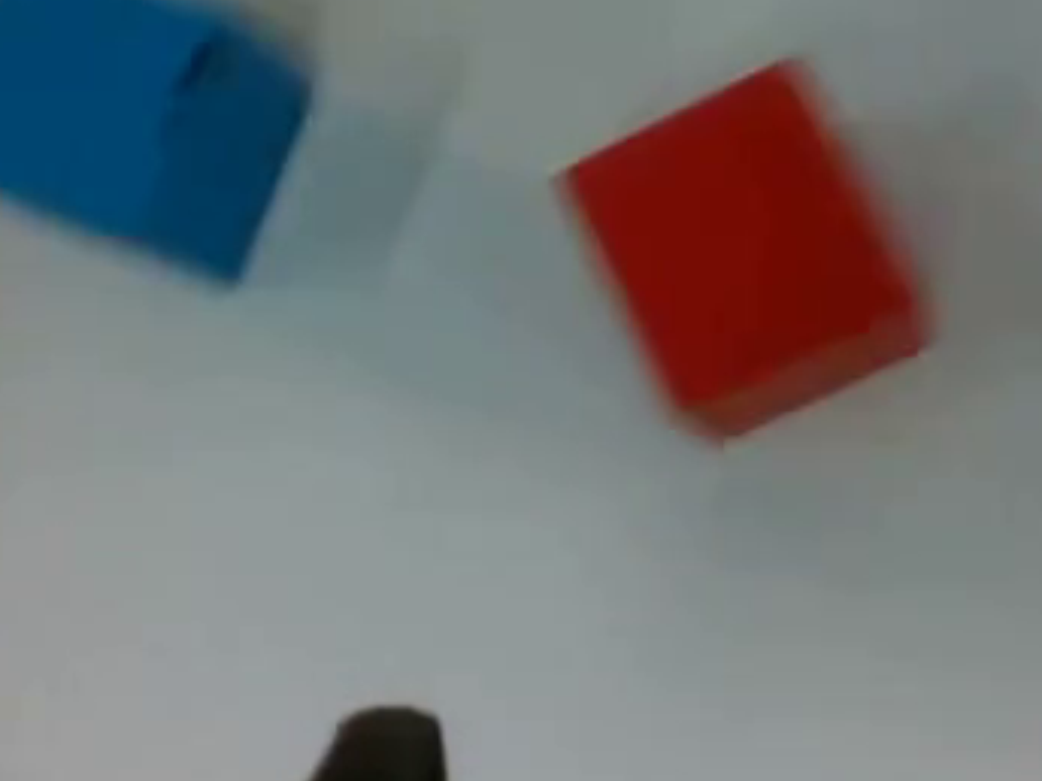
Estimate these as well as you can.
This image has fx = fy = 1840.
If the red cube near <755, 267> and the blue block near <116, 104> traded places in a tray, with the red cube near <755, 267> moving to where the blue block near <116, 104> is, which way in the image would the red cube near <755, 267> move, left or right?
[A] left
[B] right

[A] left

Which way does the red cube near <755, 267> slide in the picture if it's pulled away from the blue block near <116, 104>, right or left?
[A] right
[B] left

[A] right

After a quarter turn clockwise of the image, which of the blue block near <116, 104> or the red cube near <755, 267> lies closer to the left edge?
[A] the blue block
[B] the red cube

[B] the red cube

